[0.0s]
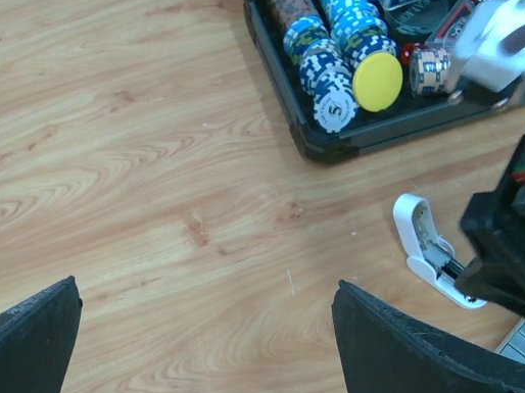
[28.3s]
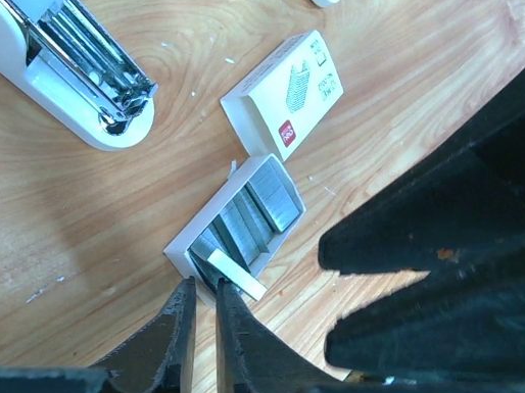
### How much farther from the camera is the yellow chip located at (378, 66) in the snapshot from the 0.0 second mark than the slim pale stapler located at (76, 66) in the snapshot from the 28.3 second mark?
10.4 inches

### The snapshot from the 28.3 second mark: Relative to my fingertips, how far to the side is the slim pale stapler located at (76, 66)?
1.4 inches left

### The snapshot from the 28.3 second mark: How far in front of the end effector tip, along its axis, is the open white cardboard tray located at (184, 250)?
approximately 0.3 inches

